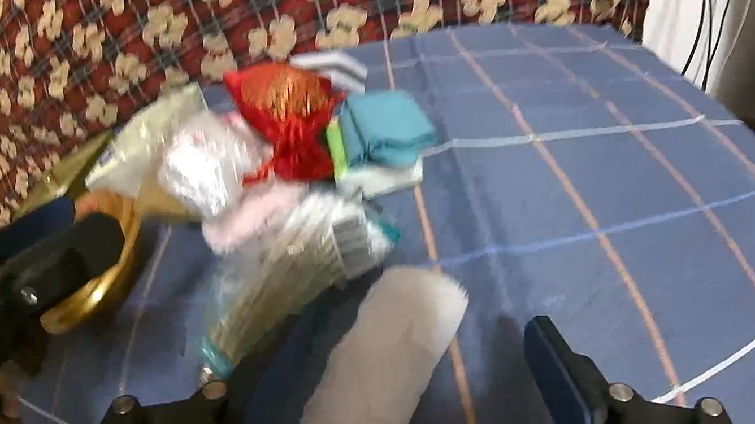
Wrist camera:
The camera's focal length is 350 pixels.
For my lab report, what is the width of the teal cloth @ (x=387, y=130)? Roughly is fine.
The teal cloth @ (x=387, y=130): about 5 cm.
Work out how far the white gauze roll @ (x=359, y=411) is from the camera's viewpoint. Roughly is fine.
Maybe 10 cm.
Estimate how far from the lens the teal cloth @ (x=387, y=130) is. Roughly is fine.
The depth is 18 cm.
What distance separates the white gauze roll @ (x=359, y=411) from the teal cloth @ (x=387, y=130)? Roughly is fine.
14 cm or so.
